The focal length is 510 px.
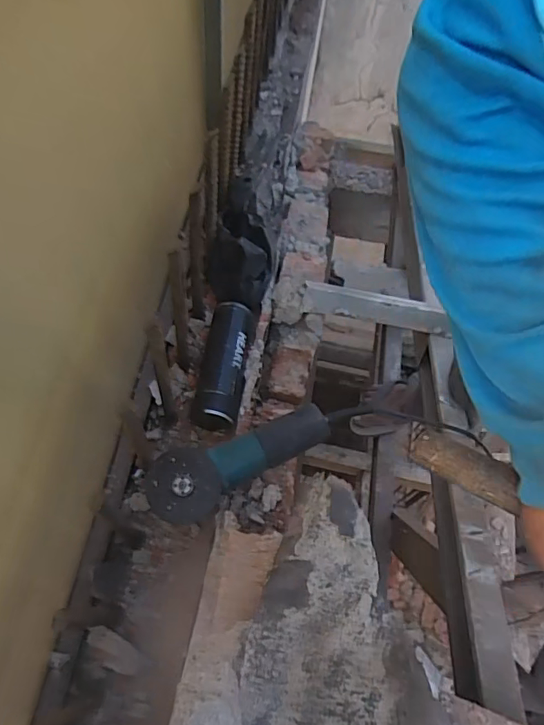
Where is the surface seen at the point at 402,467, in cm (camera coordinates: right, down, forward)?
(28.7, 23.5, 113.6)

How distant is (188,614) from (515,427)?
1.939 feet

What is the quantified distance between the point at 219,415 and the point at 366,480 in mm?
751

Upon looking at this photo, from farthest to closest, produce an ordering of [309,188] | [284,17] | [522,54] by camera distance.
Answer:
[284,17] > [309,188] > [522,54]

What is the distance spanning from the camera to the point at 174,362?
0.921 meters

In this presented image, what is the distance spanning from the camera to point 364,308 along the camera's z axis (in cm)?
92.6

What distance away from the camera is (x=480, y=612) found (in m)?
0.557

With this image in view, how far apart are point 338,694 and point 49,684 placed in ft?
1.510

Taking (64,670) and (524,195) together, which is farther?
(64,670)

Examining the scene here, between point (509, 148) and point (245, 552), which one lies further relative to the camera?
point (245, 552)

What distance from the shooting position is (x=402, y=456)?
3.755 feet

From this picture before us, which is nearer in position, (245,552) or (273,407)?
(245,552)

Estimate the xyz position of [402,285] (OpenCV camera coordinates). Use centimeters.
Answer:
(32.6, -19.0, 131.9)

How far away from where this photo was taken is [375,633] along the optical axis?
44.4 cm

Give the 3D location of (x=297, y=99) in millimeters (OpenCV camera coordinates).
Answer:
(63, -671, 1374)

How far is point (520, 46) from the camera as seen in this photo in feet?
0.796

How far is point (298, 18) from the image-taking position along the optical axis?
5.161ft

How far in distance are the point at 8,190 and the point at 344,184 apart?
0.968 meters

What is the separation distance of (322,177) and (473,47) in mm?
1179

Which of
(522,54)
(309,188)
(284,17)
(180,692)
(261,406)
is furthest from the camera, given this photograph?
(284,17)

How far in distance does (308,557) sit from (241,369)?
418 millimetres

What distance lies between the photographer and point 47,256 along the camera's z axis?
1.307m

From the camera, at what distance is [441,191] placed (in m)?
0.289
